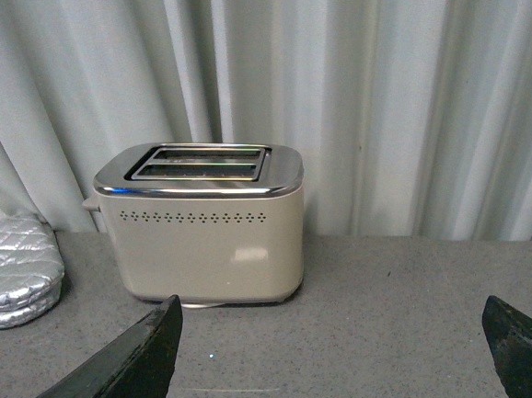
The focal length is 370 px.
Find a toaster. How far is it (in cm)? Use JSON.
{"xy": [207, 229], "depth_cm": 42.5}
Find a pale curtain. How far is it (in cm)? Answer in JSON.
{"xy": [414, 108], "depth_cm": 54.8}
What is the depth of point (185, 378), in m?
0.403
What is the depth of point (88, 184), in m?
0.650
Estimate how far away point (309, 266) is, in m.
0.579
